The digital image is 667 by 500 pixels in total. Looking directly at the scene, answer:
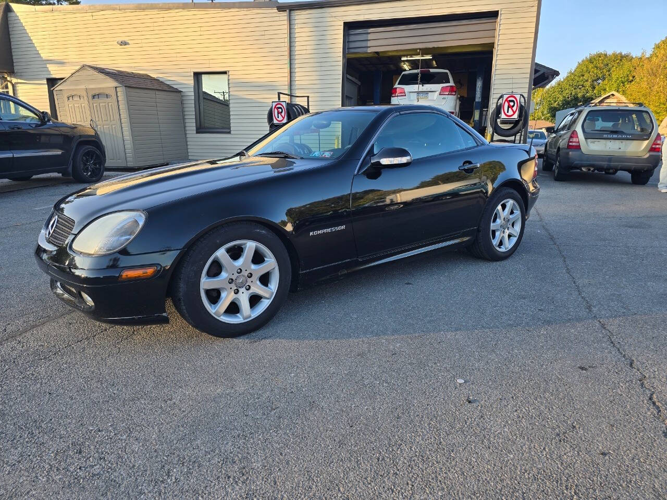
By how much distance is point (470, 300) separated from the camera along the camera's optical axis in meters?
3.50

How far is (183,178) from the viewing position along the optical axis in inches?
123

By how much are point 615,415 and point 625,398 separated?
0.19 m

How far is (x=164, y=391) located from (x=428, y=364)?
141 cm

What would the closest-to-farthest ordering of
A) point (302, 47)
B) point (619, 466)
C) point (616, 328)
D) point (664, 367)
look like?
point (619, 466) → point (664, 367) → point (616, 328) → point (302, 47)

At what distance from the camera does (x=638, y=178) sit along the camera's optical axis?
10117 mm

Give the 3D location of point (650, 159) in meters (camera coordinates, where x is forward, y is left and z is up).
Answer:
(9.42, -6.53, 1.88)

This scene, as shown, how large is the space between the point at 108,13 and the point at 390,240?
15144mm

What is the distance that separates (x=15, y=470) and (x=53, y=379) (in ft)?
2.31

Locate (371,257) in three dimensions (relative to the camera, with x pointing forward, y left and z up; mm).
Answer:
(3436, -288, -53)

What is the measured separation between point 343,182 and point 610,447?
7.02ft

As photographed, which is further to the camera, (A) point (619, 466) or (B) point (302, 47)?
(B) point (302, 47)

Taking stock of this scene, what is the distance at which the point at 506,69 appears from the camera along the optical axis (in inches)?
459

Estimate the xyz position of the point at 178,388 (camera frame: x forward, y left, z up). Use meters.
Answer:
(2.35, 0.80, -0.71)

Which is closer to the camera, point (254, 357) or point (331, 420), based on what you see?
point (331, 420)

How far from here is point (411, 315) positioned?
322 cm

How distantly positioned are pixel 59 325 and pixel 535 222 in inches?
227

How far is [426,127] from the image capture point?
3.93 metres

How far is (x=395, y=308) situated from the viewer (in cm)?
335

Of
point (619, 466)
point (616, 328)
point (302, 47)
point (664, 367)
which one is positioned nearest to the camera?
point (619, 466)

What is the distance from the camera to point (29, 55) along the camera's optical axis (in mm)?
15359

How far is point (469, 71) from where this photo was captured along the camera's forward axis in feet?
63.5

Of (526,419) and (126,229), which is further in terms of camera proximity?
(126,229)
